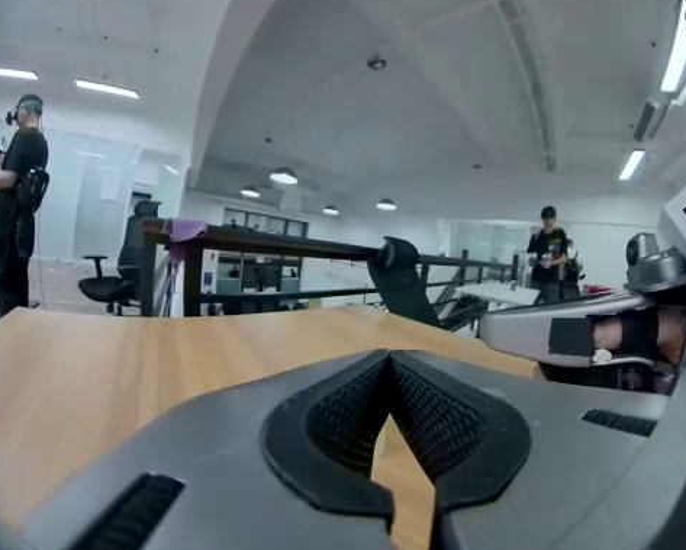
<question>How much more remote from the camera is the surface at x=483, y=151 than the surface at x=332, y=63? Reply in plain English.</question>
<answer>From the camera, the surface at x=483, y=151 is more distant than the surface at x=332, y=63 by 1.37 m.</answer>
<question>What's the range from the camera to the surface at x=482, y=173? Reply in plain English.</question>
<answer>From the viewpoint of this photo, the surface at x=482, y=173 is 4.28 m away.</answer>
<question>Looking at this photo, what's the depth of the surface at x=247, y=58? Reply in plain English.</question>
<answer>From the lens, the surface at x=247, y=58 is about 2.10 m away.</answer>
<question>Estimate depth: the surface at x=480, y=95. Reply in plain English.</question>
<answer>In this image, the depth of the surface at x=480, y=95 is roughly 2.09 m.</answer>
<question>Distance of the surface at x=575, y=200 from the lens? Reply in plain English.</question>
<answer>The surface at x=575, y=200 is at a depth of 3.10 m.</answer>
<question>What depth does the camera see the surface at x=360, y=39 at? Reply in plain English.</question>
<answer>The depth of the surface at x=360, y=39 is 1.70 m.</answer>
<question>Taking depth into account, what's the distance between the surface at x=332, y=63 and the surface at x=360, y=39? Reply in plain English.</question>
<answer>The distance of the surface at x=332, y=63 from the surface at x=360, y=39 is about 0.55 m.</answer>
